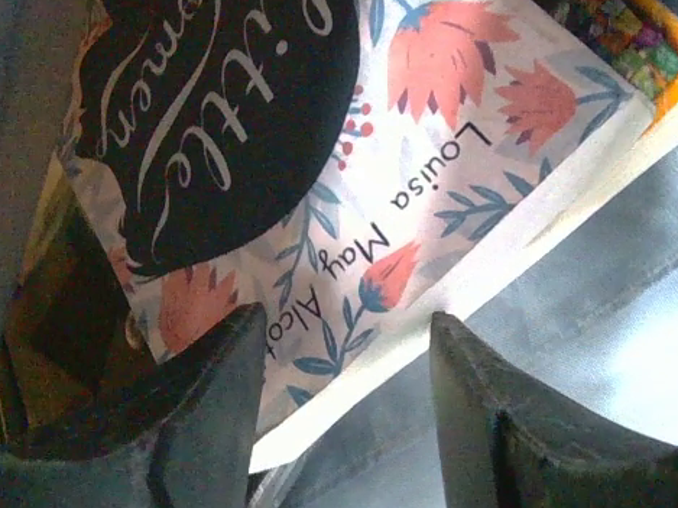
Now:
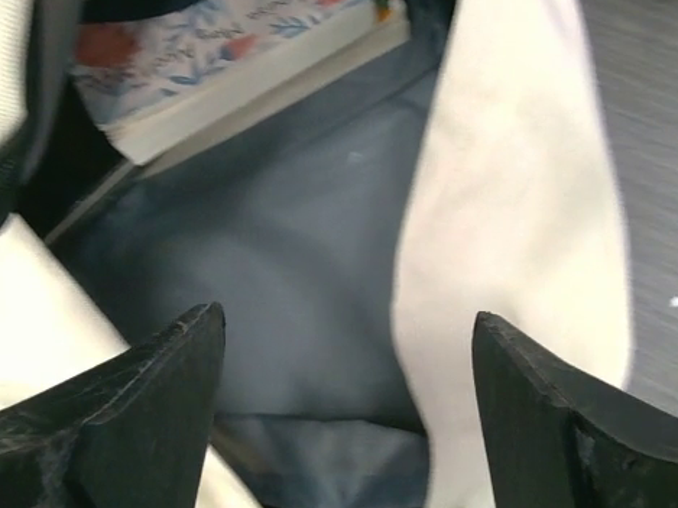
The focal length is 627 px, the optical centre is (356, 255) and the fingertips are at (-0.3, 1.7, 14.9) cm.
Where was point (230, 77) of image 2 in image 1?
[386, 347]
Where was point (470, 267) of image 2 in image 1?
out of view
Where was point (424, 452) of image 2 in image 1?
out of view
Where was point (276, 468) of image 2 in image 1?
out of view
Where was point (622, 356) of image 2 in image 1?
out of view
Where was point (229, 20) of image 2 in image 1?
[363, 221]
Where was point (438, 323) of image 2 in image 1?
out of view
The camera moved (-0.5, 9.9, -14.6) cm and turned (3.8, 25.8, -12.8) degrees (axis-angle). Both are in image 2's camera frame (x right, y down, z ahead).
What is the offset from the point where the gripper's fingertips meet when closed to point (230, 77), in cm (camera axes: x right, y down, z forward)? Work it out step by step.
In image 1: (386, 347)
Lens distortion: small
Without the rotation = (386, 347) rotated by (-3.8, -25.8, 12.8) degrees = (60, 372)
Disparity in y = 372 - 77 = 295 px
Pixels from centre = 372 - 255 = 117 px
Depth = (focal length * move down - pixels from centre * move ahead) / disparity = (627 * 9.9 - 117 * (-14.6)) / 295 = (6207.3 - (-1708.2)) / 295 = 7915.5 / 295 = 26.8 cm
Right of the camera = (x - centre x) * depth / focal length = (230 - 356) * 26.8 / 627 = -5.4 cm
Down from the camera = (y - centre y) * depth / focal length = (77 - 255) * 26.8 / 627 = -7.6 cm
Offset = (right, down, depth) - fingertips = (-5.4, -7.6, 26.8) - (-0.3, 1.7, 14.9) = (-5.1, -9.3, 11.9) cm
Between the fingers? no
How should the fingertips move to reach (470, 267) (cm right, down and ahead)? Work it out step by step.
In image 1: out of view, so can't triangulate
Depth ~ 24.1 cm
Right of the camera = (x - centre x) * depth / focal length = (470 - 356) * 24.1 / 627 = 4.4 cm
Down from the camera = (y - centre y) * depth / focal length = (267 - 255) * 24.1 / 627 = 0.5 cm
Offset = (right, down, depth) - fingertips = (4.4, 0.5, 24.1) - (-0.3, 1.7, 14.9) = (4.7, -1.2, 9.2) cm
Between the fingers? no
